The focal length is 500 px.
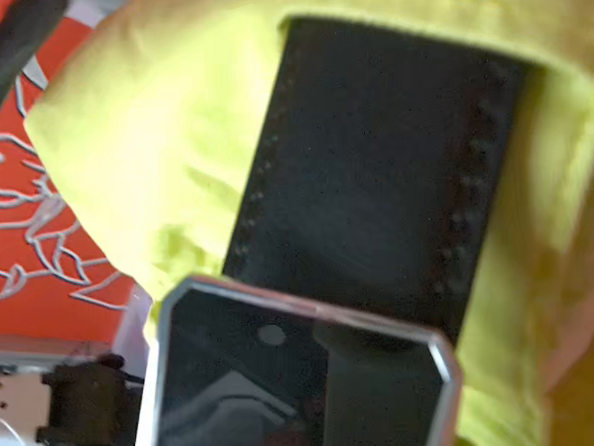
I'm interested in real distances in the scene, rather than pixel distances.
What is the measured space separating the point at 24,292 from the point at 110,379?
38.0 centimetres

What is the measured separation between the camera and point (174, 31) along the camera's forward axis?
0.12 meters

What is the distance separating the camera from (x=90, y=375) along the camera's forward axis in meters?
0.45

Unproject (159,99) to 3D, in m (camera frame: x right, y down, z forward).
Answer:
(-0.035, -0.029, 0.126)

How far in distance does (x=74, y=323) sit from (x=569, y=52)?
851 mm

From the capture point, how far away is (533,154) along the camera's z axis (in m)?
0.07

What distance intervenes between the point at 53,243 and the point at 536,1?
29.69 inches

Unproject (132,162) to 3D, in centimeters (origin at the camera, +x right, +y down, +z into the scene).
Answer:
(-4.8, -1.6, 14.3)

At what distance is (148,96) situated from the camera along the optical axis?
12.8cm

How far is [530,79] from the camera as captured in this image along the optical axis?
67 millimetres

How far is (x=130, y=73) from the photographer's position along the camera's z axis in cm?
13.0

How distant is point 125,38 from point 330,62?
8.5cm

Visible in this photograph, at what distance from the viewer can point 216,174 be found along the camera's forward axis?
5.01 inches

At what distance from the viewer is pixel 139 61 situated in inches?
5.02

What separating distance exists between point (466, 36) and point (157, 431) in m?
0.06

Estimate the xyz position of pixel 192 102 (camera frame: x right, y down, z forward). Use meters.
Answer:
(-0.026, -0.027, 0.120)

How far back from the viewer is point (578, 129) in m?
0.07
